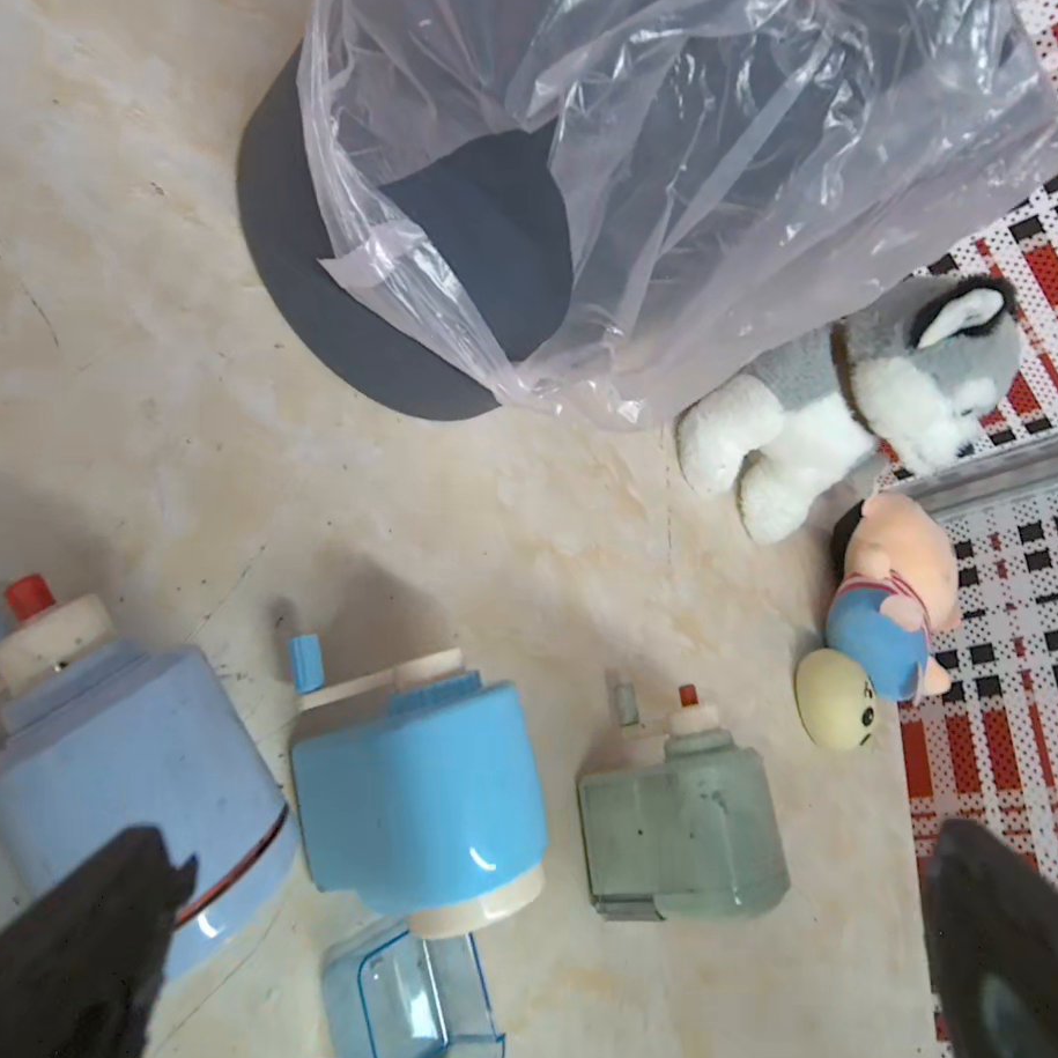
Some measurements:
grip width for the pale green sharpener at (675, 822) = 3.6 inches
